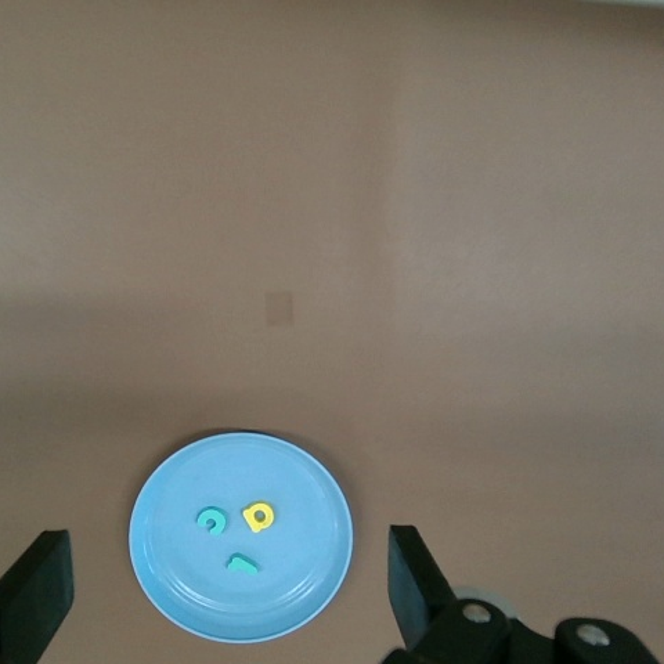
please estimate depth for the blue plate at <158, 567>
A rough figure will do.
around 0.49 m
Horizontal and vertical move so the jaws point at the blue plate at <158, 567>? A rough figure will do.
left: 0.09 m, then down: 0.18 m
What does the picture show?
A round blue plate holding one yellow and two teal small pieces sits on a plain brown surface, with dark gripper fingers at the bottom edge.
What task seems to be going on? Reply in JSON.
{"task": "possibly picking up or placing small pieces on a plate", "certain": false}
